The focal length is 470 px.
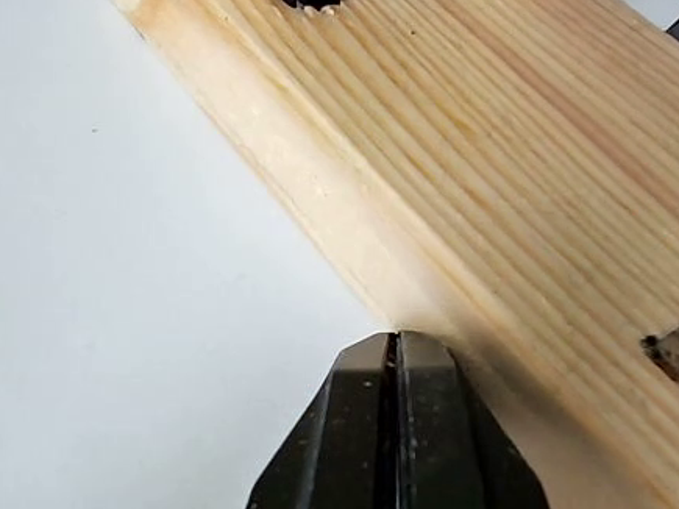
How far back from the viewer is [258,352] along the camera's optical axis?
0.10 metres

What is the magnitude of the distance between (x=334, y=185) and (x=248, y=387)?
0.158 feet

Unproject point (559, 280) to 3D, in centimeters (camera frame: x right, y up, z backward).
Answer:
(4.1, -0.5, -8.5)

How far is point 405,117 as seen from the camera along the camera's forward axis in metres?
0.11

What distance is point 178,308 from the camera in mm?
109

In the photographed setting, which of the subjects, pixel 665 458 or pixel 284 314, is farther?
pixel 284 314

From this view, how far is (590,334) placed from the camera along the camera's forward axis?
79 millimetres

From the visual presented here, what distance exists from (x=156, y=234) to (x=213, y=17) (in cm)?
5.4

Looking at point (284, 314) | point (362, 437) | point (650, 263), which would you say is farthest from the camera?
point (284, 314)

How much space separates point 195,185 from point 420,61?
0.06 meters

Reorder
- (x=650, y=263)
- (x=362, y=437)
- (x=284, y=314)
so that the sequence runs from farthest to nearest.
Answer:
1. (x=284, y=314)
2. (x=650, y=263)
3. (x=362, y=437)

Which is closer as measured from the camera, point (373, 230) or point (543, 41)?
point (373, 230)

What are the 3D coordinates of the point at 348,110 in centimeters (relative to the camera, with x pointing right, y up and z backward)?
(0.2, 3.0, -10.5)

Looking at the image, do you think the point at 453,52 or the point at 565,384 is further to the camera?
the point at 453,52

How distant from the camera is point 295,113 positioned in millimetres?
110

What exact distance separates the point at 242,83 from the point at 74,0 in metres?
0.07

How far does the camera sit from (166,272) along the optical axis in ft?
0.37

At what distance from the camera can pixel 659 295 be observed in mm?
85

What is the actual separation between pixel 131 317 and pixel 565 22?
0.445 feet

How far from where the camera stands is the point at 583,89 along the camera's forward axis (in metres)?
0.12

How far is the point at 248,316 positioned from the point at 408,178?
48 millimetres

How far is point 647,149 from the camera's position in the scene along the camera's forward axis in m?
0.11

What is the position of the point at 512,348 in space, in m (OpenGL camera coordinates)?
(0.030, -0.016, -0.079)
